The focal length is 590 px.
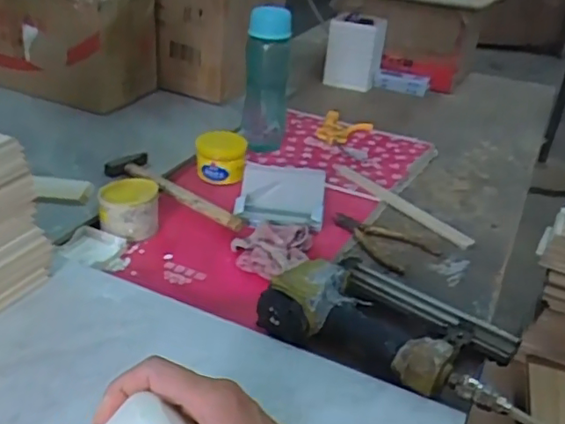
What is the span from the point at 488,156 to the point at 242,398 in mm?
925

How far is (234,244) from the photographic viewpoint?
2.528 feet

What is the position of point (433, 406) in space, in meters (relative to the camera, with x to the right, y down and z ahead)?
(0.140, 0.180, 0.546)

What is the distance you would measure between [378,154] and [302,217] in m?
0.277

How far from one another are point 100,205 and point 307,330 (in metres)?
0.342

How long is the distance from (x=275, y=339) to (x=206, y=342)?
73mm

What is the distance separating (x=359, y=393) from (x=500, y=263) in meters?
0.325

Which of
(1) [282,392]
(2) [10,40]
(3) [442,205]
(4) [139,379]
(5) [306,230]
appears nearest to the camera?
(4) [139,379]

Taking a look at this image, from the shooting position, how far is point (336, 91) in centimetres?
140.8

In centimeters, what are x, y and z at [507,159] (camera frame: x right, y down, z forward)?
(41.6, -9.6, 112.4)

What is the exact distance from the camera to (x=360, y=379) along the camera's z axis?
56.7 cm

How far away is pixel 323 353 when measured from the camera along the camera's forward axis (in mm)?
590

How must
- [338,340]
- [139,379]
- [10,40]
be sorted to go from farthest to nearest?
[10,40] → [338,340] → [139,379]

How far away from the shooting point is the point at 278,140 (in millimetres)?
1142

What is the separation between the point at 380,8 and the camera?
4.408 feet

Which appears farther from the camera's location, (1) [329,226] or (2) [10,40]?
(2) [10,40]

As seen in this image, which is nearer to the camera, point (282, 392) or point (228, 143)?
point (282, 392)

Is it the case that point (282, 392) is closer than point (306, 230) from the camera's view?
Yes

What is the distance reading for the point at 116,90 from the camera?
110.0 centimetres

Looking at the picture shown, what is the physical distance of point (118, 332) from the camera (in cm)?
59.6

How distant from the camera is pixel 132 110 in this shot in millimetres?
1143

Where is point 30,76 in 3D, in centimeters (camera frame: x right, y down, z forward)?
(-47.7, -25.4, 112.4)

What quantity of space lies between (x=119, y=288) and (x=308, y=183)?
35.1 centimetres
